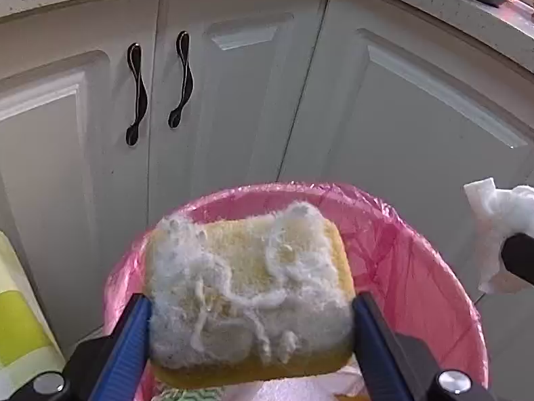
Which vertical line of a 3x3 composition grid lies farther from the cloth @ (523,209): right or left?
left
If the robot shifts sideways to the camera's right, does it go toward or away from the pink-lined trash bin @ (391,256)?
toward
